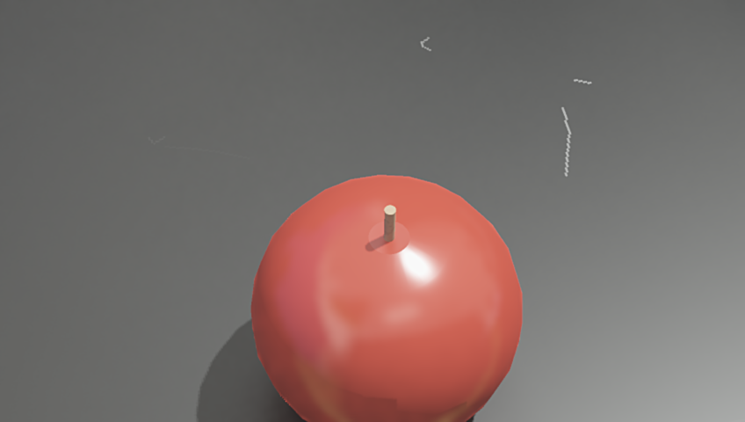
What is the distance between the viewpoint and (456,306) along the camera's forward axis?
336mm

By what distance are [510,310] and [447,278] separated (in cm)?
2.0

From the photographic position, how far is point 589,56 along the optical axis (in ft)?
1.486

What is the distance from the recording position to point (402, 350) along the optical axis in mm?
333

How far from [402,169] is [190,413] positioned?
0.309 feet

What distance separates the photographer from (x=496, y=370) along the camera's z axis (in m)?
0.348

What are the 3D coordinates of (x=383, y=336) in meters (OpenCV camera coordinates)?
(0.002, 0.027, 0.333)

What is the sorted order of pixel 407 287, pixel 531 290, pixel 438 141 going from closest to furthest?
1. pixel 407 287
2. pixel 531 290
3. pixel 438 141

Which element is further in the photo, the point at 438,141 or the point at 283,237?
the point at 438,141

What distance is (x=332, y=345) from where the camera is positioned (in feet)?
1.099

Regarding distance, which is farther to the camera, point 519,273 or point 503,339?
point 519,273

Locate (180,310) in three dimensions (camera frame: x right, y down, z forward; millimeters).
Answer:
(-50, 26, 398)

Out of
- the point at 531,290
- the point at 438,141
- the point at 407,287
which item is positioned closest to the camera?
the point at 407,287

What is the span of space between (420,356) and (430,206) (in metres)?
0.036

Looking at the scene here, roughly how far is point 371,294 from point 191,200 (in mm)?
101

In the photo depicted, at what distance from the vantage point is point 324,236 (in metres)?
0.343

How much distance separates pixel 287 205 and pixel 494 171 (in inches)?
2.29

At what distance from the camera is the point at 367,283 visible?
33.5 centimetres

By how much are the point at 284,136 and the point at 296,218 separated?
8.2 cm

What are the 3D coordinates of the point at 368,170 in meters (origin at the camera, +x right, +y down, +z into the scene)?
(-0.001, -0.011, 0.426)

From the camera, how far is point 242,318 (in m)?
0.397

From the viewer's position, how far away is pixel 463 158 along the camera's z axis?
0.429 meters
